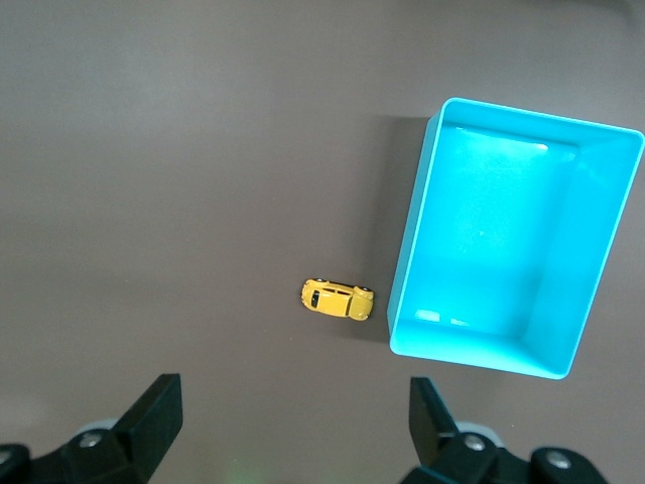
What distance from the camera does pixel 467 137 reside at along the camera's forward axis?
546 mm

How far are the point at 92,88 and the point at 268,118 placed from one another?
0.814 ft

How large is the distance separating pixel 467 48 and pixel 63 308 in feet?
2.308

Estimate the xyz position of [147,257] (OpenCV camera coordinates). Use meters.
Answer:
(-0.266, 0.021, 0.583)

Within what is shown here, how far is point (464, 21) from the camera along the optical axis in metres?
0.516

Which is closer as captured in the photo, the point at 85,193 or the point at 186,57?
the point at 186,57

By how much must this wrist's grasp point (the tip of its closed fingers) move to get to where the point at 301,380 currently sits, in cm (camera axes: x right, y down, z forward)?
(-2.6, 15.9, 45.9)

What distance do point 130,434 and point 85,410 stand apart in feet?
2.166

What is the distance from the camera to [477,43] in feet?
1.711

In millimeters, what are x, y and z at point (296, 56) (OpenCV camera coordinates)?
(-38, -253, 527)

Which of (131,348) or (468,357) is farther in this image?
(131,348)

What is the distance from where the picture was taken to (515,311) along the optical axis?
0.594 metres

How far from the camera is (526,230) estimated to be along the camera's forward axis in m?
0.569

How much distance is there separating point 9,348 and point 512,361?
0.761m

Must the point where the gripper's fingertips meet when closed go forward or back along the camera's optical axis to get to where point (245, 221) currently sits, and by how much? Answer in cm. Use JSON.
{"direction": "forward", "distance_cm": 40.8}

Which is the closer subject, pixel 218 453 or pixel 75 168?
pixel 75 168

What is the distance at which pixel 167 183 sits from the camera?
1.842ft

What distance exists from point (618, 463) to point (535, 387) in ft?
0.669

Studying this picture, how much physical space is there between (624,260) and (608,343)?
0.438ft

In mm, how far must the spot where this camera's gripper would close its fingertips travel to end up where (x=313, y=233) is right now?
418

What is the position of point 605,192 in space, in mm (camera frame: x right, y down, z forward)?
(351, -65, 484)

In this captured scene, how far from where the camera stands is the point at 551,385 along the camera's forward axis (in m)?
0.620

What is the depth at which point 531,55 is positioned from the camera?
0.524m

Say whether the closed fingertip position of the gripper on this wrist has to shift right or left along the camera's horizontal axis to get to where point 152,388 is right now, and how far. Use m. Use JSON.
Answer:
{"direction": "left", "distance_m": 0.049}

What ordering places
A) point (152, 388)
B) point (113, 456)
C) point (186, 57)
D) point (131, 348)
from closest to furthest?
1. point (113, 456)
2. point (152, 388)
3. point (186, 57)
4. point (131, 348)

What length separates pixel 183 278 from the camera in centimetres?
59.0

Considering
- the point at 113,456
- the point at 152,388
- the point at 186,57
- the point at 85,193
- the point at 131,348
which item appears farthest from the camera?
the point at 131,348
